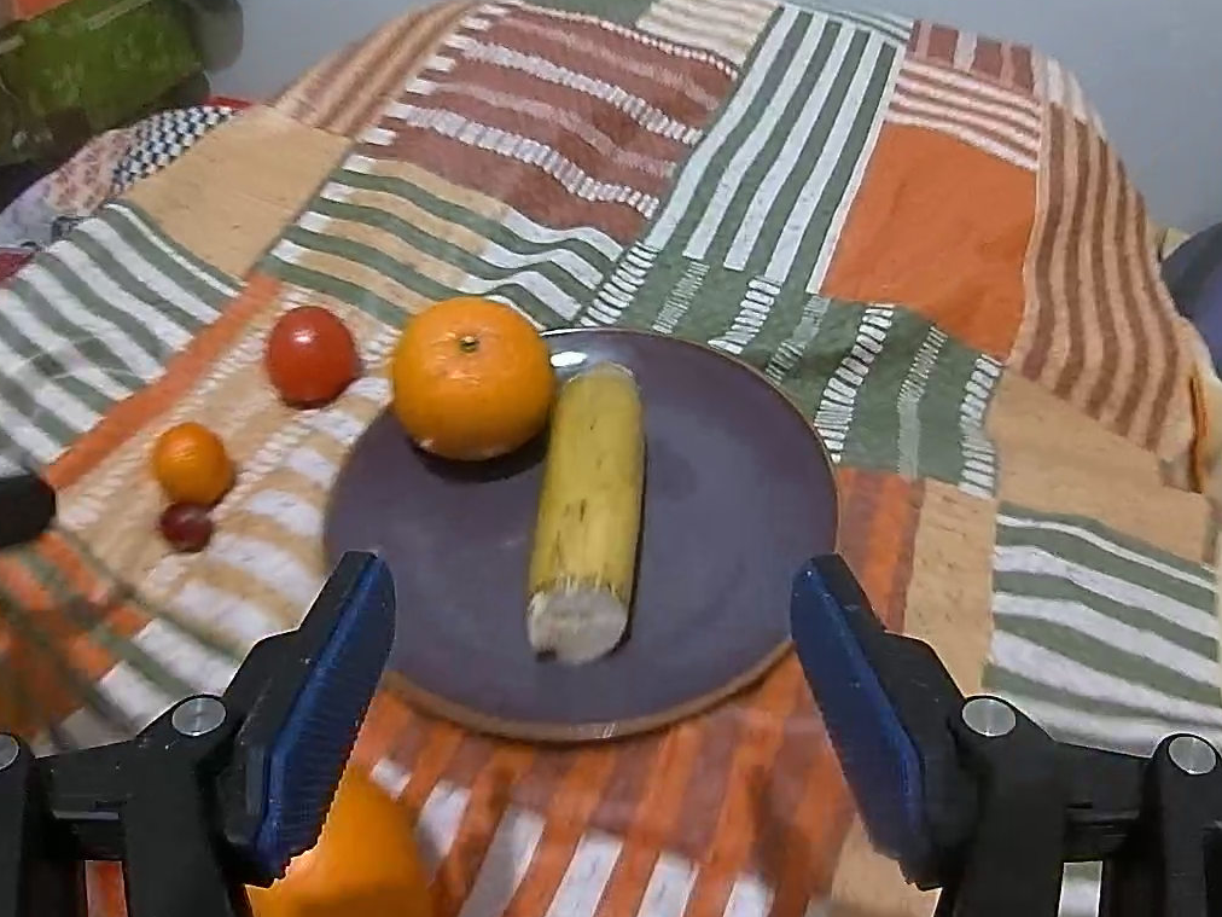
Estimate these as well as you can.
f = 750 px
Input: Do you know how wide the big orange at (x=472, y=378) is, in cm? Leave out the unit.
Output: 6.6
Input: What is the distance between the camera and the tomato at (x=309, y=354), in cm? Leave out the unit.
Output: 33.2
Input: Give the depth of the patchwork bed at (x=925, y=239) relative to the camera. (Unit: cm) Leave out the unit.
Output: 38.8
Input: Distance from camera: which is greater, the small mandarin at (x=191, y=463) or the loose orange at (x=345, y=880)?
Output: small mandarin
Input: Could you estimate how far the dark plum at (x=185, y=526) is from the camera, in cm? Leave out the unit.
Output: 27.3
